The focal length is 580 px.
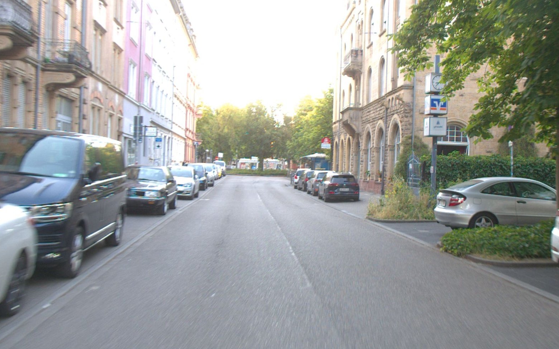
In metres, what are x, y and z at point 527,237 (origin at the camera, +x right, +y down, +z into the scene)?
(4.58, 1.11, 10.53)

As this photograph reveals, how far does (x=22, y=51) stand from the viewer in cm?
1599

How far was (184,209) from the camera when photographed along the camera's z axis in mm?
20054

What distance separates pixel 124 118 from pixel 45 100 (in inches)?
511

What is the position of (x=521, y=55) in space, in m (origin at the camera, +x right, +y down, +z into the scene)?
(4.71, -2.20, 11.02)

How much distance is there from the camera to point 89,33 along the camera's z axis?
25.2m

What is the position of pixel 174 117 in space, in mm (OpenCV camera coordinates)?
(-10551, -5510, 58399)

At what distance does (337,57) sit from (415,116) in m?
23.2

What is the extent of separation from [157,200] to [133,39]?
21348mm

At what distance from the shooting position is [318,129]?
224 feet

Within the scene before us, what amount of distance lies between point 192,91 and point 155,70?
31.8 metres

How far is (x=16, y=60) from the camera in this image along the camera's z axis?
52.7 ft

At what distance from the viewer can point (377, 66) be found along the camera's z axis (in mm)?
34637

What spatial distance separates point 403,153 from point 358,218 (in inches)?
407

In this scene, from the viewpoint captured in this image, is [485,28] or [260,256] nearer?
[260,256]

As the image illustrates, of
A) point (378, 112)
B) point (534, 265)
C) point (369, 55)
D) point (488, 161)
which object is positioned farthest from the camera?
point (369, 55)

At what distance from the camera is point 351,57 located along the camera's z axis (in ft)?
127

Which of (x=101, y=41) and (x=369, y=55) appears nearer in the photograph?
(x=101, y=41)

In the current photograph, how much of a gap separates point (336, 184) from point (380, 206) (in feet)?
30.1

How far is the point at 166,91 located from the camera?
5185 cm

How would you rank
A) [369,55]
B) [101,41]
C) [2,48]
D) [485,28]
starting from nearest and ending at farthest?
[485,28] < [2,48] < [101,41] < [369,55]

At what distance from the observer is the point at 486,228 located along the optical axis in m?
11.5
